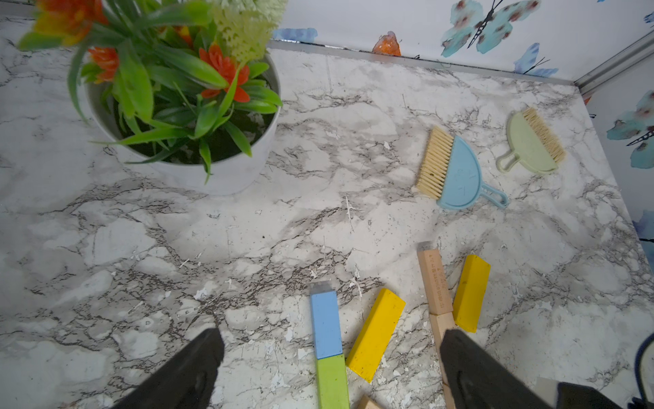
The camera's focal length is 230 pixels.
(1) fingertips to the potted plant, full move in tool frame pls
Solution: 7.4 cm left; 9.2 cm up; 6.5 cm forward
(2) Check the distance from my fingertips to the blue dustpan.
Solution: 34.3 cm
